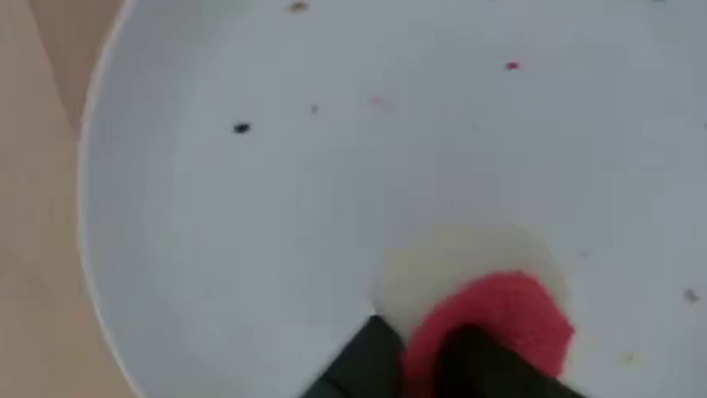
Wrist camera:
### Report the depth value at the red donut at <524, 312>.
Approx. 11.5 cm

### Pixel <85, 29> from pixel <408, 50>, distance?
Approx. 8.6 cm

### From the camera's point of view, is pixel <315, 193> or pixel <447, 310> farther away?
Pixel <315, 193>

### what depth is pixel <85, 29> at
Approx. 14.2 cm

